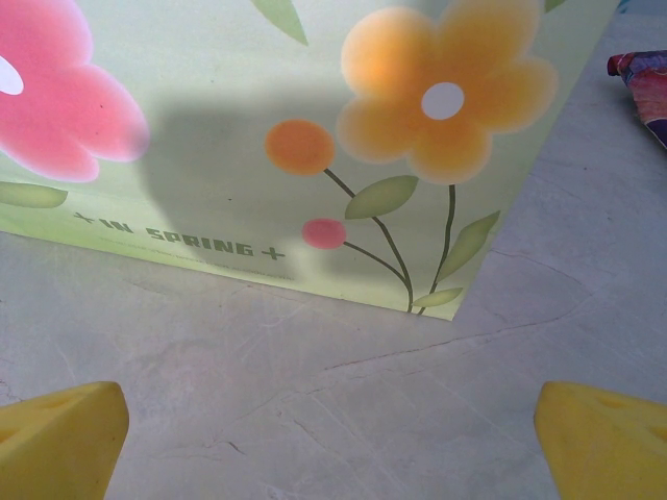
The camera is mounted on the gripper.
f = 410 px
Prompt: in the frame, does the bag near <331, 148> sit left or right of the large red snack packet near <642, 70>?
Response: Left

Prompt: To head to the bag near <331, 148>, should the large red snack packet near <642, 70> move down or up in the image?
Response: Down

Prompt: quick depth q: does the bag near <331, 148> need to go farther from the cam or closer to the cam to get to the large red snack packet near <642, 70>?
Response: Farther

